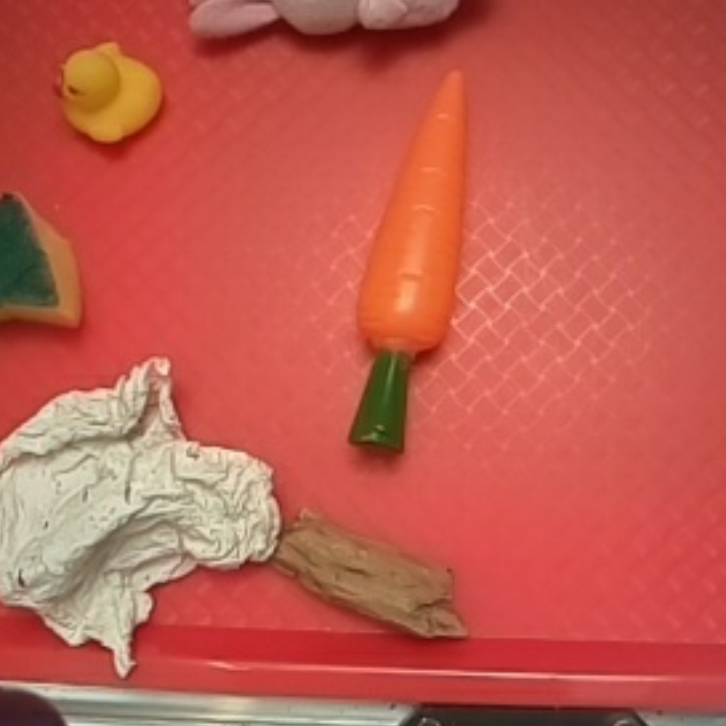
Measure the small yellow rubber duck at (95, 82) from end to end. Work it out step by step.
True span ≈ 3.1 cm
Opposite edges: (70, 57), (141, 128)
Span in the image = sqrt((141 - 70)^2 + (128 - 57)^2) = 100 px
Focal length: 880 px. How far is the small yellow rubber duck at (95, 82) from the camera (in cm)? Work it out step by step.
Depth = focal length * true span / span in the image = 880 * 3.1 / 100 = 27.3 cm
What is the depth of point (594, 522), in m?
0.288
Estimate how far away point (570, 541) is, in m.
0.288
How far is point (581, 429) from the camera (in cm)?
29.1
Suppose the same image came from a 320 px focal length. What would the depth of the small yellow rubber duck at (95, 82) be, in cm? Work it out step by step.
Depth = focal length * true span / span in the image = 320 * 3.1 / 100 = 9.9 cm
